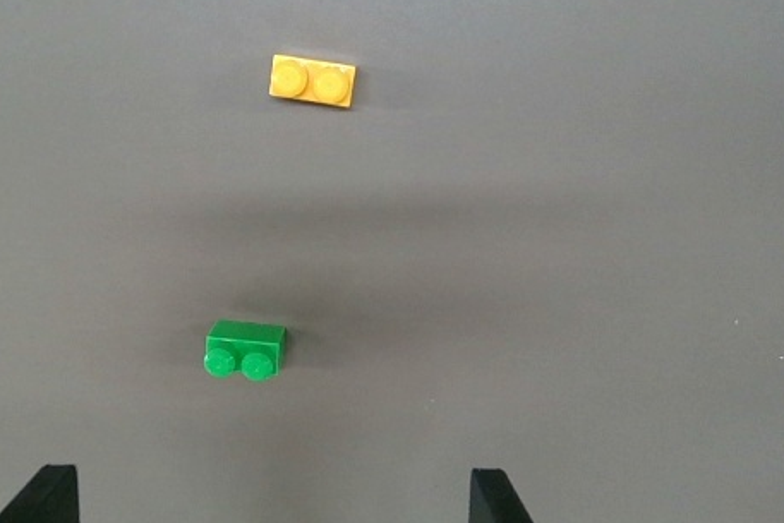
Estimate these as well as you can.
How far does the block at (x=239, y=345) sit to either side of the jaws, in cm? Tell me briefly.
Maybe 5.8 cm left.

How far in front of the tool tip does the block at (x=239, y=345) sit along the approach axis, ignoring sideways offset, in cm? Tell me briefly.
The block at (x=239, y=345): 39.3 cm.

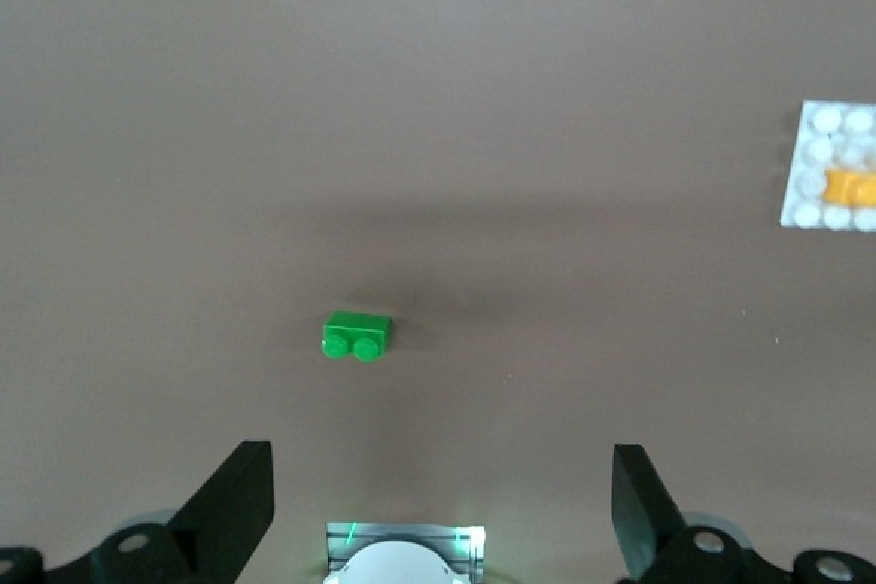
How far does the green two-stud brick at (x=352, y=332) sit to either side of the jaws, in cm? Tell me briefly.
Maybe 12.3 cm left.

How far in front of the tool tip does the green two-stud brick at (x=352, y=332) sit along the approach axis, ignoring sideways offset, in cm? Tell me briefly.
The green two-stud brick at (x=352, y=332): 42.6 cm.

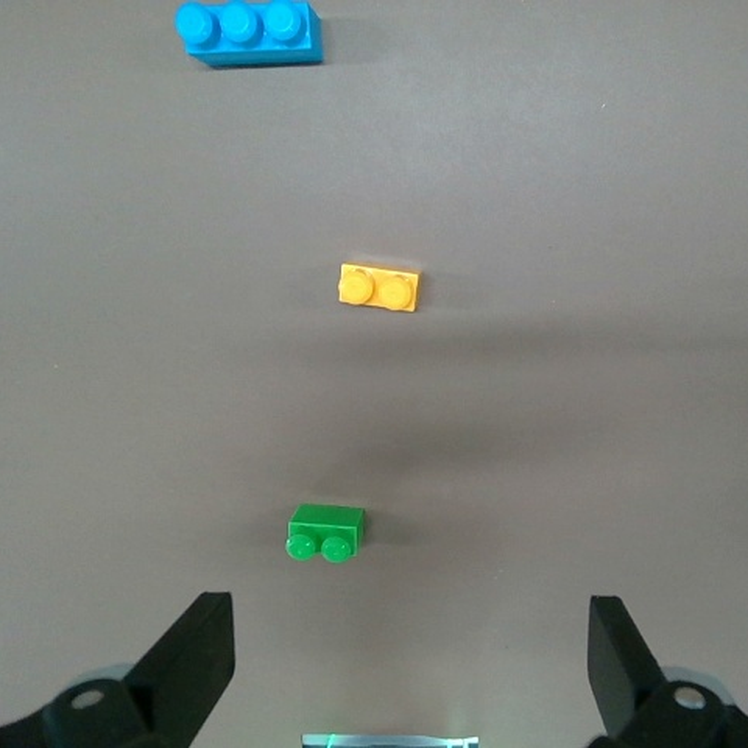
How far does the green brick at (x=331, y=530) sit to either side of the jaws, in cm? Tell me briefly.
Maybe 10.0 cm left.

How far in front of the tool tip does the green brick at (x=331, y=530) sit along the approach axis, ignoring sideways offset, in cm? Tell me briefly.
The green brick at (x=331, y=530): 37.6 cm.

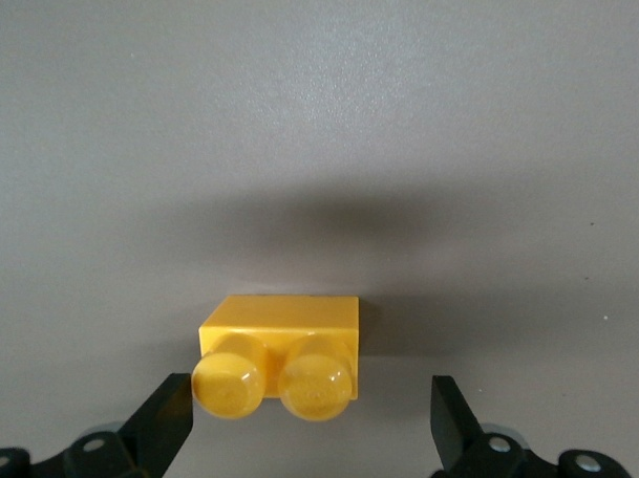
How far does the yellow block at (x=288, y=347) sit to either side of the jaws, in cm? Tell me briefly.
Maybe 0.9 cm left.

